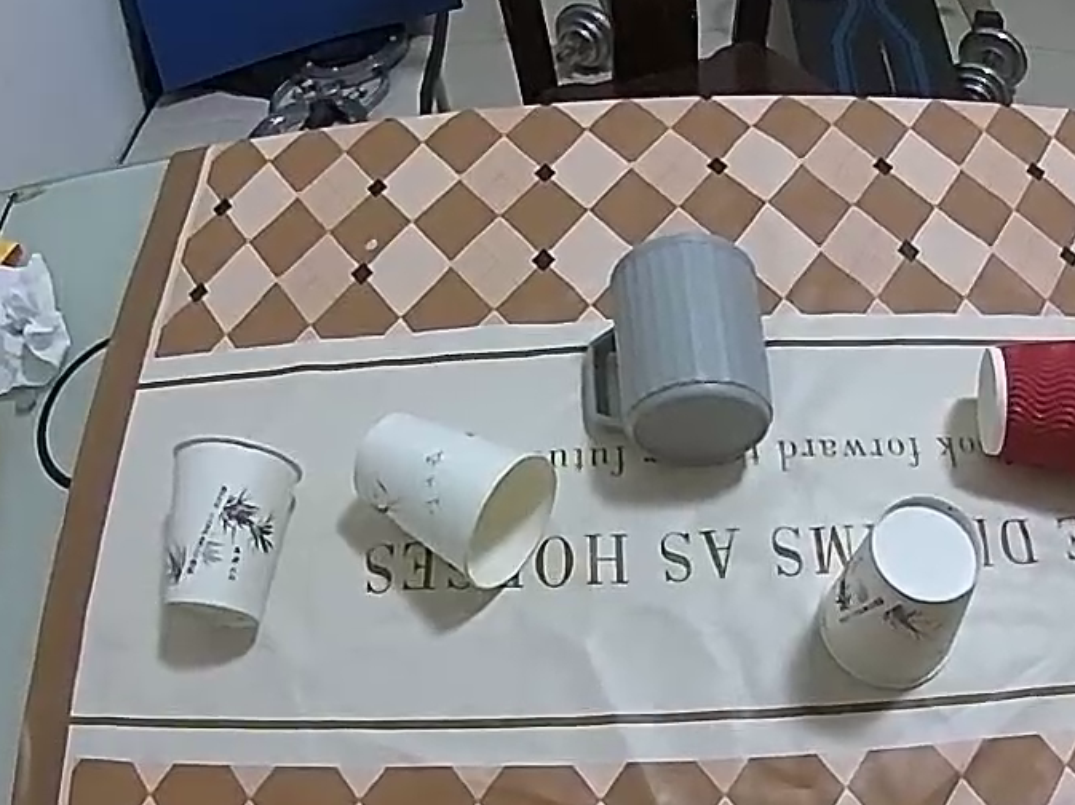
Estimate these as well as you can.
(1) To bring the grey mug to the white paper cup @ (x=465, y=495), should the robot move it toward the left or the right side of the image?
Solution: Left
(2) Is a finger opening of 100 mm wide enough for the white paper cup?
Solution: Yes
(3) can you tell me if the white paper cup is down or up from the grey mug in the picture?
Solution: Down
